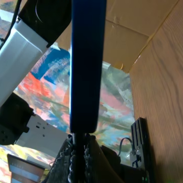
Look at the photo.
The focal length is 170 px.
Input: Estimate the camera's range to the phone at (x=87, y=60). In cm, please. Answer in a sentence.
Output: Along the camera's viewing axis, the phone at (x=87, y=60) is 6.4 cm out.
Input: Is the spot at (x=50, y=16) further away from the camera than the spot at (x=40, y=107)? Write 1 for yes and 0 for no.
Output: 0
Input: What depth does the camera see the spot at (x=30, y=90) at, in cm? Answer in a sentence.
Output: Measured from the camera, the spot at (x=30, y=90) is 111.1 cm away.
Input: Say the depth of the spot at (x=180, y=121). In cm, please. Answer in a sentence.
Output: The spot at (x=180, y=121) is at a depth of 43.3 cm.
